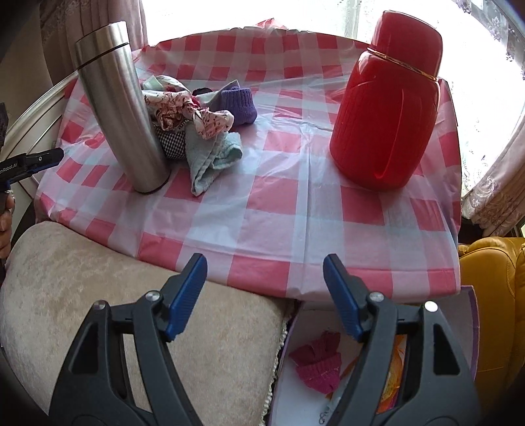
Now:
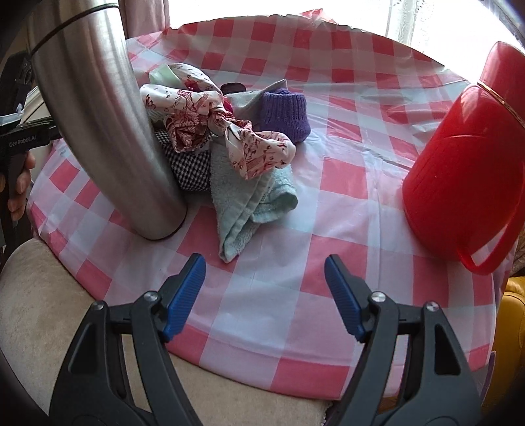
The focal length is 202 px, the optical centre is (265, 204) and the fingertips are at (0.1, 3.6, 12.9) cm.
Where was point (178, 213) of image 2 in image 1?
[164, 172]
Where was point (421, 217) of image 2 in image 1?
[344, 158]
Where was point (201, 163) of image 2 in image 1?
[179, 137]
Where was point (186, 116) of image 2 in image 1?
[169, 107]
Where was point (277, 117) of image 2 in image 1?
[230, 106]
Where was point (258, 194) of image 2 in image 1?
[215, 150]
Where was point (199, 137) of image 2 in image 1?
[177, 121]
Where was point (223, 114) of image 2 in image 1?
[192, 105]
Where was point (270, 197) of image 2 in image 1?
[225, 154]
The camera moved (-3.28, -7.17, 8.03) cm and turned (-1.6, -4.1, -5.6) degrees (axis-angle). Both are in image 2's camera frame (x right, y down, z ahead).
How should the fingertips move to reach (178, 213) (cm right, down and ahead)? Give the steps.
In image 1: (164, 172)
Lens distortion: too large to triangulate
Estimated depth ≈ 17.3 cm
Right of the camera ≈ -8.0 cm
Down from the camera ≈ 0.8 cm
From the fingertips = (right, down, depth) - fingertips = (-8.0, 0.8, 17.3) - (0.1, 3.6, 12.9) = (-8.1, -2.8, 4.4) cm
Between the fingers? no
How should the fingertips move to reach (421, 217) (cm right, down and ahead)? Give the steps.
In image 1: (344, 158)
Lens distortion: too large to triangulate
Estimated depth ≈ 15.7 cm
Right of the camera ≈ 15.7 cm
Down from the camera ≈ 1.3 cm
From the fingertips = (right, down, depth) - fingertips = (15.7, 1.3, 15.7) - (0.1, 3.6, 12.9) = (15.6, -2.3, 2.8) cm
Between the fingers? no
